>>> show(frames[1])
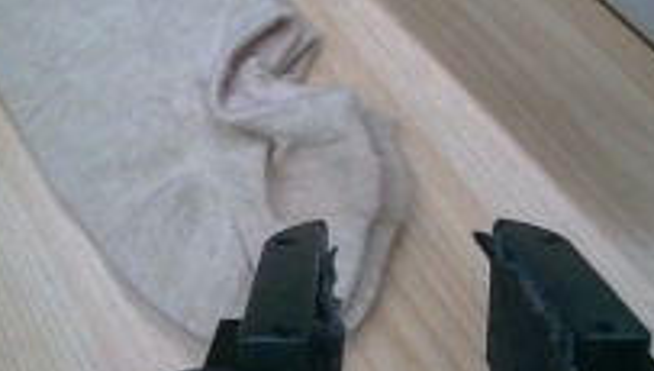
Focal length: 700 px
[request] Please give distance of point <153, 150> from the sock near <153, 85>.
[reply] 22 millimetres
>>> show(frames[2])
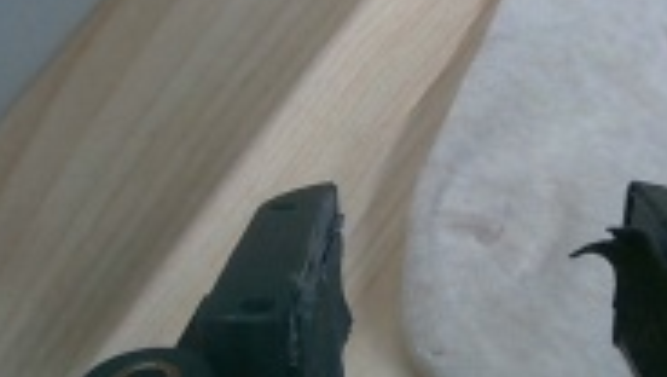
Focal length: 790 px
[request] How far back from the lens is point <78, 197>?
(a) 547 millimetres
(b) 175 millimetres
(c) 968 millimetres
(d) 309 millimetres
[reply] (b)
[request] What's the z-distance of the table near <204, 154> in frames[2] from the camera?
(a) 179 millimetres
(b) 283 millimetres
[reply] (a)
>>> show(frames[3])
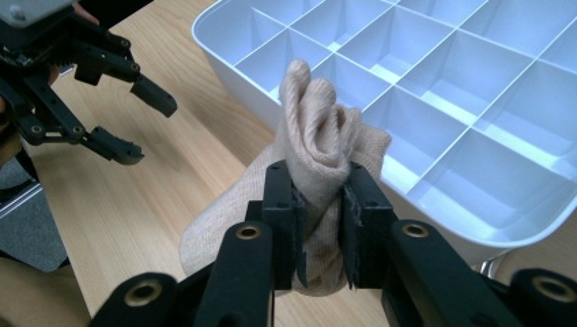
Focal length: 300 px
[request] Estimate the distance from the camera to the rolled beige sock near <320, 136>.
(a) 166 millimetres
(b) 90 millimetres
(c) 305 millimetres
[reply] (b)
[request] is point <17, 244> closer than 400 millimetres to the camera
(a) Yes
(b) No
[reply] (b)
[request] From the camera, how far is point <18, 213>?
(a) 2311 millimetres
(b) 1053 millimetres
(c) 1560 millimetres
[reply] (b)
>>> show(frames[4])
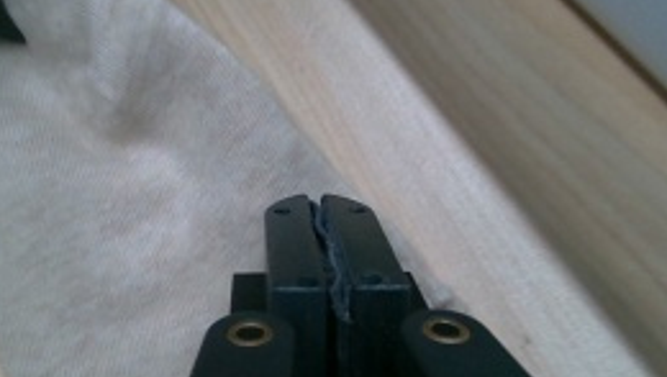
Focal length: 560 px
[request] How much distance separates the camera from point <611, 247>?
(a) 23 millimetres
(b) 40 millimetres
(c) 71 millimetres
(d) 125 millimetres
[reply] (d)
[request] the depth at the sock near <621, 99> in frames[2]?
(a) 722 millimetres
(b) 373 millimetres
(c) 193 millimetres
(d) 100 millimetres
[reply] (c)
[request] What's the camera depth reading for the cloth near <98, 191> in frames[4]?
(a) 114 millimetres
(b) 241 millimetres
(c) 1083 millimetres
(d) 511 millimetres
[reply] (a)
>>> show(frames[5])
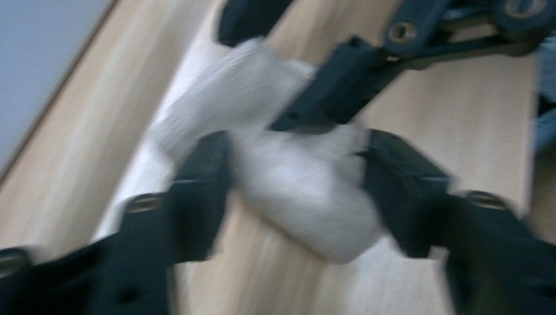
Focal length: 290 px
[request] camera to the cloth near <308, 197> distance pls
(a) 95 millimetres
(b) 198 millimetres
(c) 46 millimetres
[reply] (a)
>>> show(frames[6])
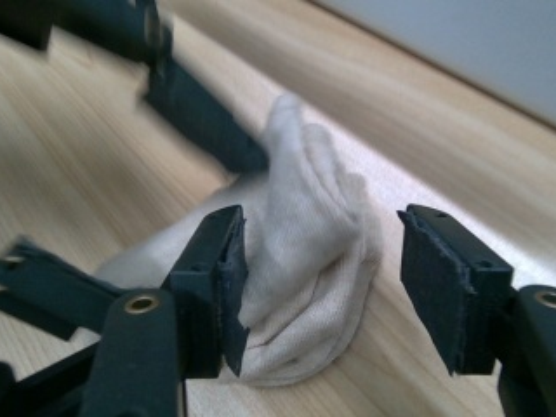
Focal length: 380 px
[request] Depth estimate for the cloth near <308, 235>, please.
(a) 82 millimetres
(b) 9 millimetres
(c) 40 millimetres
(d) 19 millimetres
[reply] (a)
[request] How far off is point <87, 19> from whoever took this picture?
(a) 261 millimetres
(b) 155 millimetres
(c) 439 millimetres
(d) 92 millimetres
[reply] (d)
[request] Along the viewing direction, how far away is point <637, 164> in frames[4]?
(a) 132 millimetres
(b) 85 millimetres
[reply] (a)
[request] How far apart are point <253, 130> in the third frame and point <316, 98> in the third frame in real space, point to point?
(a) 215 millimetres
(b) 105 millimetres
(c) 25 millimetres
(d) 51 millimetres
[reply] (a)
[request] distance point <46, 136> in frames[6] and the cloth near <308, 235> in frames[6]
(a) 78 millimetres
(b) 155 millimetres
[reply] (b)
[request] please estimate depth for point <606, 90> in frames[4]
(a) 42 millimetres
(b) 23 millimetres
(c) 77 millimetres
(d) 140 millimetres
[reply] (d)
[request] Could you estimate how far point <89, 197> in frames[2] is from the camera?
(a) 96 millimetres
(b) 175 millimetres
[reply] (b)
